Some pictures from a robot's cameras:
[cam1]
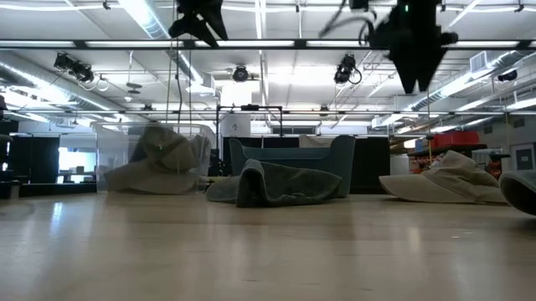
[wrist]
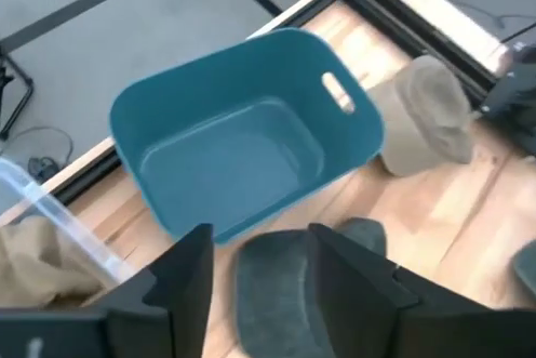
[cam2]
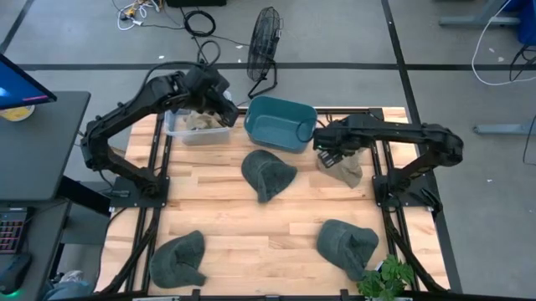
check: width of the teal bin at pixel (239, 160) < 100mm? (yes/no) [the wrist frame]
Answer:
No.
